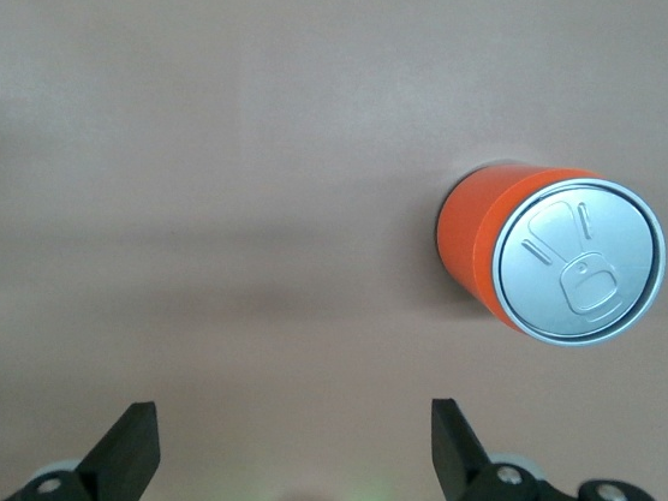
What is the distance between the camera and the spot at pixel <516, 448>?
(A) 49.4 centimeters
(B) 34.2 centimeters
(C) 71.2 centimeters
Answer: (C) 71.2 centimeters
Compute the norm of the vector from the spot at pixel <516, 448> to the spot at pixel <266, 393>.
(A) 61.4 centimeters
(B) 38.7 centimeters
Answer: (B) 38.7 centimeters
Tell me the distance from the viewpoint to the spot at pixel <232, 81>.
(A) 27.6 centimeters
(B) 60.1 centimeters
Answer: (B) 60.1 centimeters
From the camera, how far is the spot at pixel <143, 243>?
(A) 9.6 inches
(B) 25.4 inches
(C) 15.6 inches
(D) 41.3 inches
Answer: (B) 25.4 inches
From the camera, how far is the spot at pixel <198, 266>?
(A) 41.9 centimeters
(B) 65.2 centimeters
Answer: (B) 65.2 centimeters
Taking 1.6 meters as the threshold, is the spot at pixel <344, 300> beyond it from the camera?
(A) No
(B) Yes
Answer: (A) No
